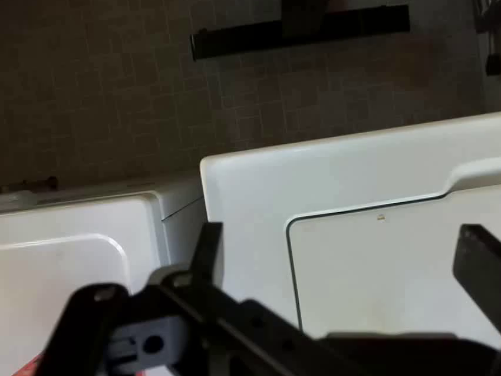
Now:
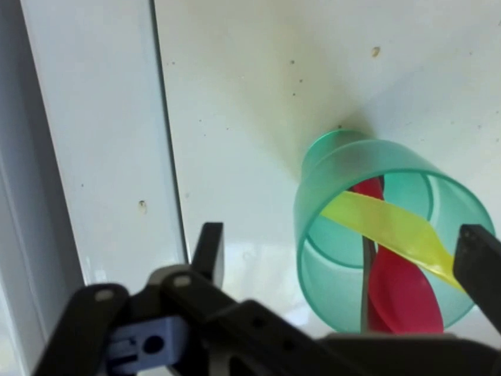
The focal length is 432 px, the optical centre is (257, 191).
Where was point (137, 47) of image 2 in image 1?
hidden
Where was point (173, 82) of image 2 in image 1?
hidden
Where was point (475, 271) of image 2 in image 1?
on the gripper
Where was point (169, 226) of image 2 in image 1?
out of view
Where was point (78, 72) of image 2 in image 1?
hidden
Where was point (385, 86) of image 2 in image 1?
hidden
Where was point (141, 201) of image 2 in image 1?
out of view
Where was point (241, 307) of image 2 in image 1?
on the gripper
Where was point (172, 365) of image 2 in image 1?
on the gripper
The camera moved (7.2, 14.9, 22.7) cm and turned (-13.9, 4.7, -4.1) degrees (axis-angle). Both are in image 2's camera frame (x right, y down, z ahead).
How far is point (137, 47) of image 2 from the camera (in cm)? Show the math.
Match in image 1: hidden, so can't triangulate
Depth ≈ 29.8 cm
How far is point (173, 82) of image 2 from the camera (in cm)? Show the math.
Match in image 1: hidden, so can't triangulate
Depth ≈ 30.4 cm
